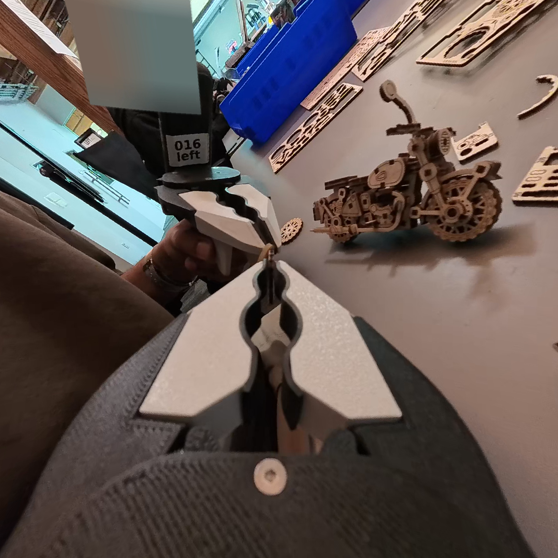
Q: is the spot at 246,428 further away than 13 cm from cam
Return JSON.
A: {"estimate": true}
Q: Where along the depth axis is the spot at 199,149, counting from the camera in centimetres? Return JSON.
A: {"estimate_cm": 26.7}
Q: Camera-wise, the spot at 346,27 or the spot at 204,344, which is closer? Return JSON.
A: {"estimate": "spot at 204,344"}
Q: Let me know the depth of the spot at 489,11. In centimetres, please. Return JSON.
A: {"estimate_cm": 27.3}
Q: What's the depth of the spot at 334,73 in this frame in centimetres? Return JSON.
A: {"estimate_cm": 52.6}
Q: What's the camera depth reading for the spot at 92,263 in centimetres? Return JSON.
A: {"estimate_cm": 25.8}
